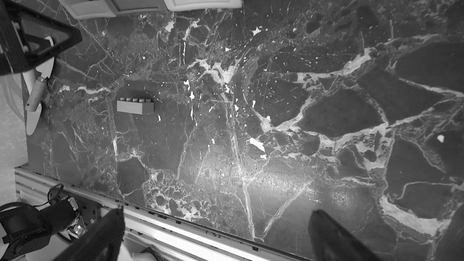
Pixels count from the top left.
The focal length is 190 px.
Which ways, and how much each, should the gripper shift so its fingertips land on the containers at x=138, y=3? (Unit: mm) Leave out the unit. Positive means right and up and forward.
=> (-120, 94, 295)
